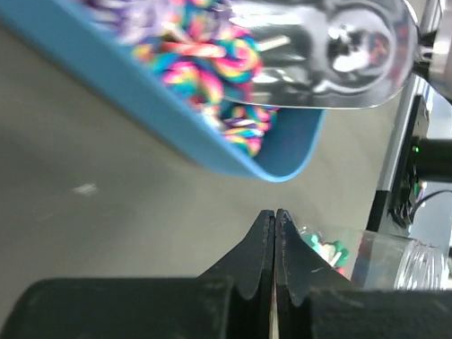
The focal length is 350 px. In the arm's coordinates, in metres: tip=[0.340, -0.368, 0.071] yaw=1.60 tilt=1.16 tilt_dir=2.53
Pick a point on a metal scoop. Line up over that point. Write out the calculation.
Metal scoop: pixel (336, 40)
Going straight down, the gripper lands at: (190, 208)
Gap right in the picture ≈ 0.042 m
Gap up in the picture ≈ 0.085 m
Picture right, in the arm's axes = (cos(yaw), sin(yaw)) = (cos(1.60), sin(1.60)) = (-0.029, 1.000)
Picture up, in the arm's axes = (-sin(yaw), cos(yaw)) = (-1.000, -0.029)
Move = gap right × picture right + gap up × picture up = 0.042 × (-0.029, 1.000) + 0.085 × (-1.000, -0.029) = (-0.086, 0.040) m
Goal = tip + move = (0.340, -0.368) + (-0.086, 0.040) = (0.254, -0.328) m
Distance to move = √((-0.086)² + 0.040²) = 0.095 m
Lined up before the move (within 0.02 m)? 0.095 ≥ 0.02, so no
